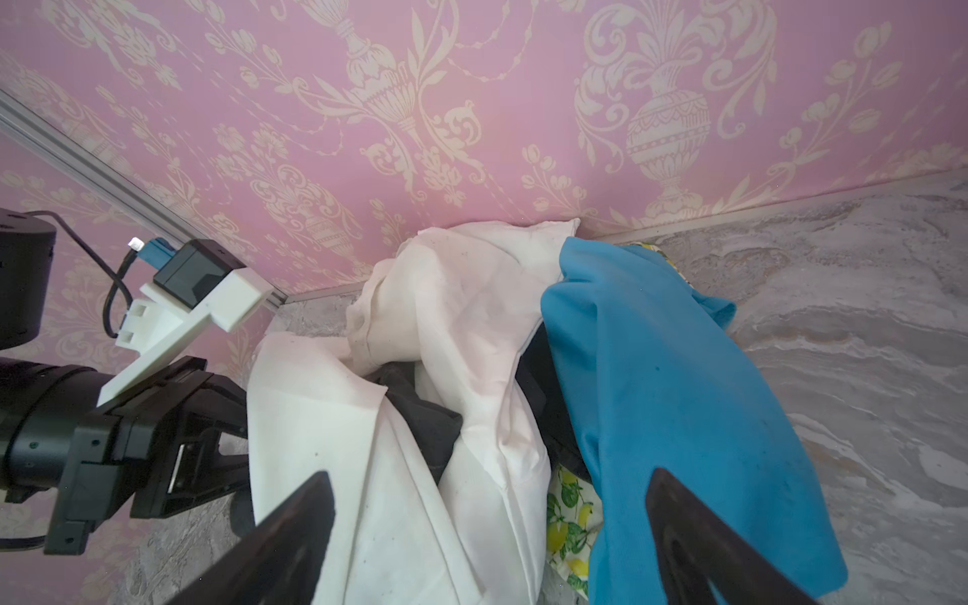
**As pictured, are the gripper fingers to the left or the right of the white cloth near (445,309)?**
Right

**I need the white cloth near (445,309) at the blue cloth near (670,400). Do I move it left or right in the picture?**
Right

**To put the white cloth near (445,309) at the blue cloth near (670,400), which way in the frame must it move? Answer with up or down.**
Down

